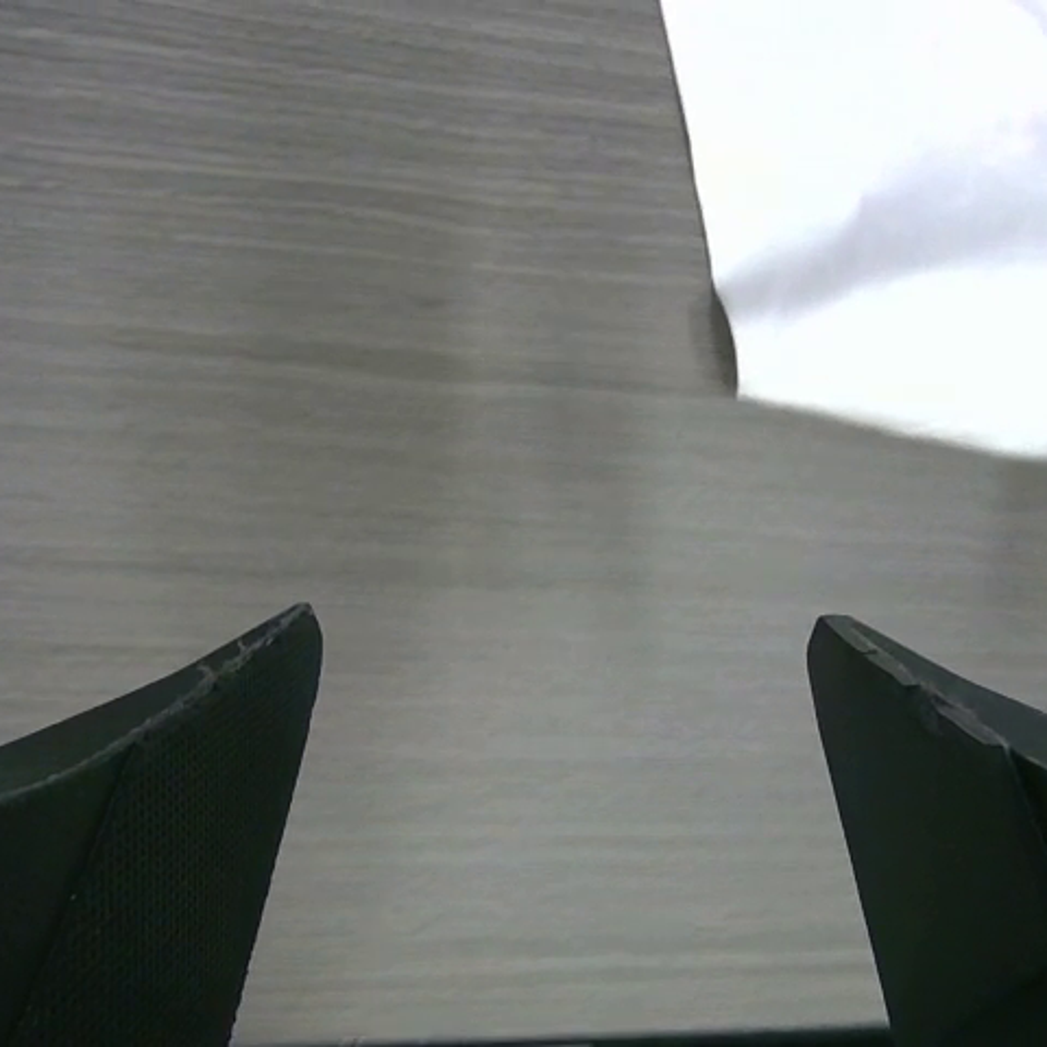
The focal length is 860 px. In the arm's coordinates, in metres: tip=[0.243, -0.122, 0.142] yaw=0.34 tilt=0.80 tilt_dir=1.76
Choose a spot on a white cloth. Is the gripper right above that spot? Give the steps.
White cloth: at (984, 241)
Spot straight below the gripper: (514, 552)
Gap right in the image ~ 0.154 m
Gap up in the image ~ 0.100 m
Image right, in the arm's axes = (cos(yaw), sin(yaw)) = (cos(0.34), sin(0.34)) = (0.943, 0.333)
Image up, in the arm's axes = (-sin(yaw), cos(yaw)) = (-0.333, 0.943)
Move = gap right * image right + gap up * image up = 0.154 * (0.943, 0.333) + 0.100 * (-0.333, 0.943) = (0.112, 0.146) m
New position = tip + move = (0.243, -0.122) + (0.112, 0.146) = (0.355, 0.024) m
Distance to move = sqrt(0.112**2 + 0.146**2) = 0.184 m
Lined up (within 0.02 m)? 0.184 >= 0.02, so no
